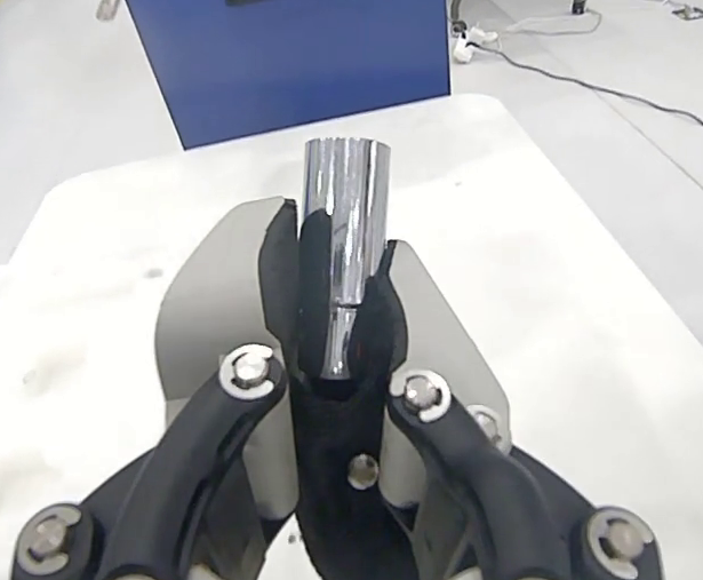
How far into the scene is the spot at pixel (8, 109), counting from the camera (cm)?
263 centimetres

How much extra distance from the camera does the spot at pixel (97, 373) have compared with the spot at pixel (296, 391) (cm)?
29 centimetres

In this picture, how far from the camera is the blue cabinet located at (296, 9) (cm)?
67 centimetres

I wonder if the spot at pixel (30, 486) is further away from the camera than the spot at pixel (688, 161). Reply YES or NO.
NO

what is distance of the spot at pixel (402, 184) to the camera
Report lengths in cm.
58 centimetres

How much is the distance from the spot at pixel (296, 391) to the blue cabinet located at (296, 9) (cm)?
68 centimetres

